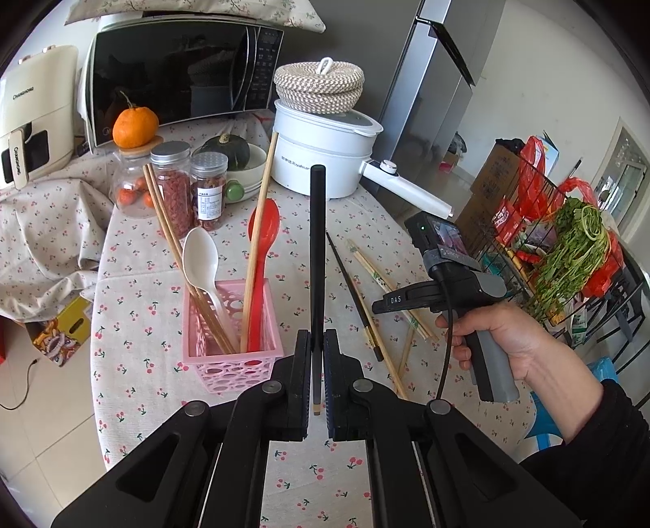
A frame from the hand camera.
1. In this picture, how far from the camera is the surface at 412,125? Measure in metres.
0.581 metres
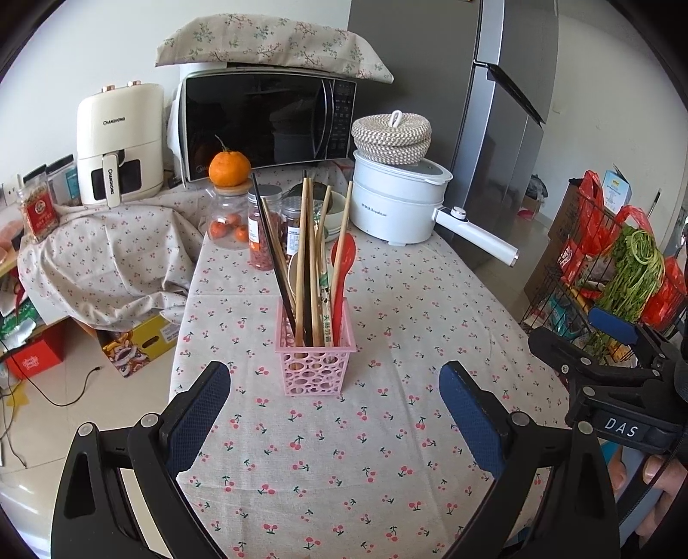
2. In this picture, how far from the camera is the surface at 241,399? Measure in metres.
0.289 metres
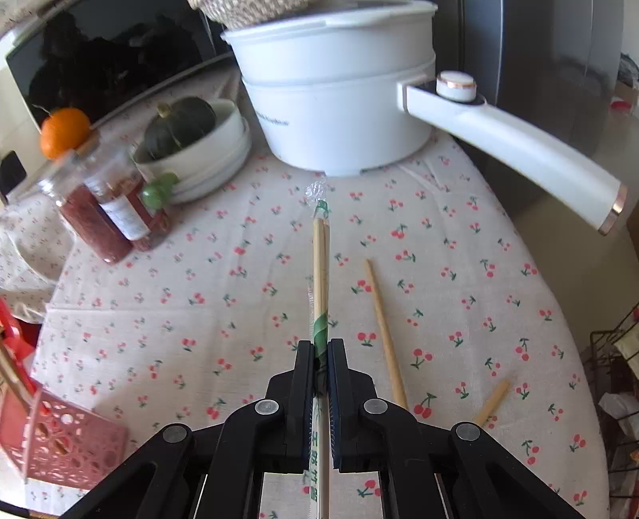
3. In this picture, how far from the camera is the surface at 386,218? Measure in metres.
0.277 metres
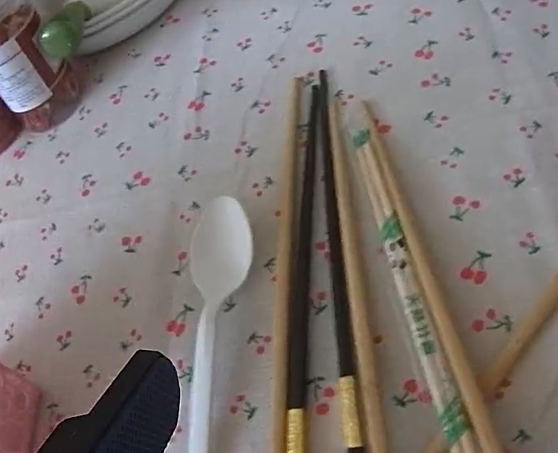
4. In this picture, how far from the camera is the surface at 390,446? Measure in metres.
0.236 metres
